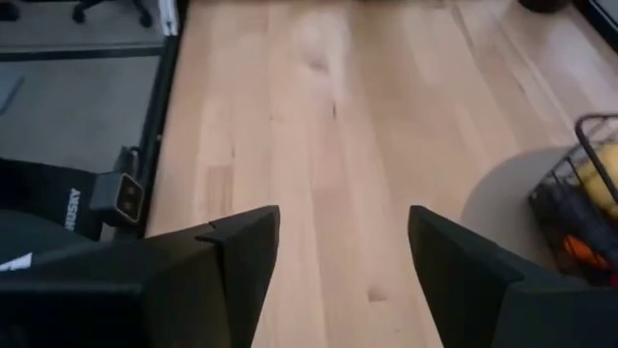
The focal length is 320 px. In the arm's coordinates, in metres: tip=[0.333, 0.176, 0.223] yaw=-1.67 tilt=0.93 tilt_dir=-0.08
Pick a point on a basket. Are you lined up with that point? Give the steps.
Basket: at (577, 225)
Going straight down, the gripper lands at: (325, 324)
Gap right in the picture ≈ 0.266 m
Gap up in the picture ≈ 0.092 m
Picture right, in the arm's axes = (cos(yaw), sin(yaw)) = (cos(-1.67), sin(-1.67)) = (-0.099, -0.995)
Picture up, in the arm's axes = (-sin(yaw), cos(yaw)) = (0.995, -0.099)
Move = gap right * picture right + gap up * picture up = 0.266 * (-0.099, -0.995) + 0.092 * (0.995, -0.099) = (0.065, -0.274) m
New position = tip + move = (0.333, 0.176) + (0.065, -0.274) = (0.398, -0.098) m
Distance to move = sqrt(0.065^2 + (-0.274)^2) = 0.282 m
Lined up (within 0.02 m)? 0.282 >= 0.02, so no
